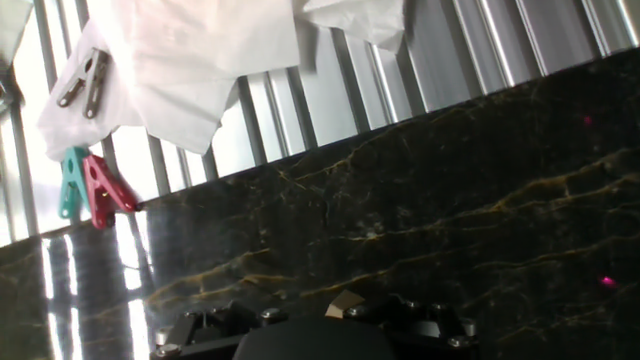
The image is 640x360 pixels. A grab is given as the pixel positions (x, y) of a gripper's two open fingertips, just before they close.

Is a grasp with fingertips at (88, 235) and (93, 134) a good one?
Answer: Yes

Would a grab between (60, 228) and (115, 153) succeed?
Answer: Yes

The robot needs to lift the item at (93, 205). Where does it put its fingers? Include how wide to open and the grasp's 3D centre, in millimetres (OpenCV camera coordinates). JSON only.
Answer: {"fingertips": [[57, 191], [138, 182]], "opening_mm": 71, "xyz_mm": [-177, 9, 355]}

